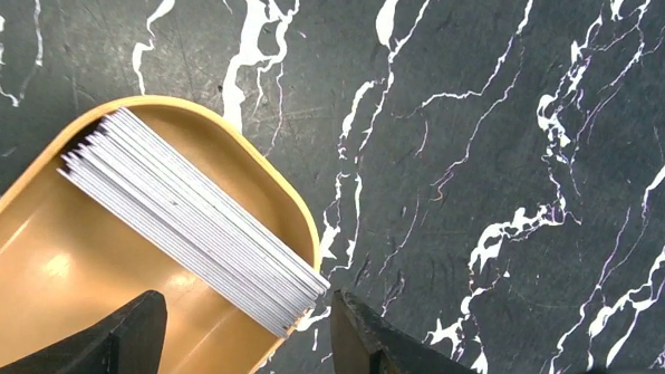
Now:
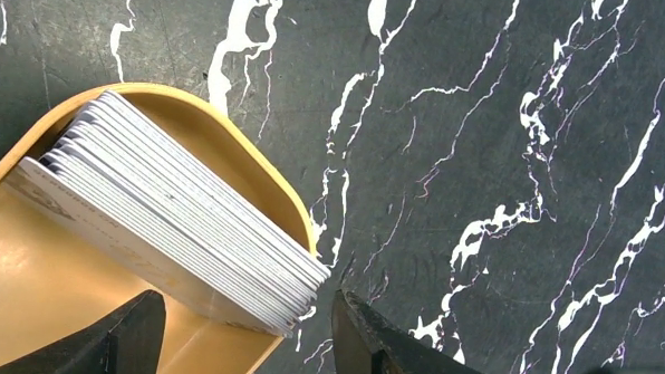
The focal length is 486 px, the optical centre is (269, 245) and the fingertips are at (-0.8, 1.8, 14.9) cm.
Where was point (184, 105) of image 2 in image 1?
[195, 116]
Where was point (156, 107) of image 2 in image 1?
[171, 118]
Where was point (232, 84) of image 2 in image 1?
[246, 95]
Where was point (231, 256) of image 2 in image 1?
[228, 259]
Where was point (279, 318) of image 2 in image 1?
[275, 319]
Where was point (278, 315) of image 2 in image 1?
[273, 316]
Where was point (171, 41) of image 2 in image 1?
[188, 58]
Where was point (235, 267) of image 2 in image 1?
[232, 269]
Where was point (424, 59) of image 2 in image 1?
[434, 66]
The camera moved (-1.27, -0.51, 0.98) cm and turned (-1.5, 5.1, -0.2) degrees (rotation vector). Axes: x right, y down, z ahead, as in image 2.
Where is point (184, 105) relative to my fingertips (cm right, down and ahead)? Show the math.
In image 1: (195, 116)
Lens distortion: small
Corrected for the turn = (195, 116) rotated by (1.5, -5.1, 0.2) degrees = (150, 99)
Disparity in x = 150 - 184 = -34 px
Pixels from centre = 150 - 269 = -119 px
Depth = (focal length × move right - pixels from centre × move ahead) / disparity = (486 × (-1.27) - (-119) × 0.98) / (-34) = (-617.22 - (-116.62)) / (-34) = -500.6 / (-34) = 14.7 cm
Right of the camera = (x - centre x) × depth / focal length = (184 - 269) × 14.7 / 486 = -2.6 cm
Down from the camera = (y - centre y) × depth / focal length = (105 - 245) × 14.7 / 486 = -4.2 cm
Offset = (right, down, depth) - fingertips = (-2.6, -4.2, 14.7) - (-0.8, 1.8, 14.9) = (-1.8, -6.0, -0.2) cm
Between the fingers? no
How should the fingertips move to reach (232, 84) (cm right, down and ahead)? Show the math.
In image 1: (246, 95)
Lens distortion: small
Corrected for the turn = (246, 95) rotated by (1.5, -5.1, 0.2) degrees = (203, 79)
Disparity in x = 203 - 232 = -29 px
Pixels from centre = 203 - 269 = -66 px
Depth = (focal length × move right - pixels from centre × move ahead) / disparity = (486 × (-1.27) - (-66) × 0.98) / (-29) = (-617.22 - (-64.68)) / (-29) = -552.54 / (-29) = 19.1 cm
Right of the camera = (x - centre x) × depth / focal length = (232 - 269) × 19.1 / 486 = -1.5 cm
Down from the camera = (y - centre y) × depth / focal length = (84 - 245) × 19.1 / 486 = -6.3 cm
Offset = (right, down, depth) - fingertips = (-1.5, -6.3, 19.1) - (-0.8, 1.8, 14.9) = (-0.7, -8.1, 4.2) cm
Between the fingers? no
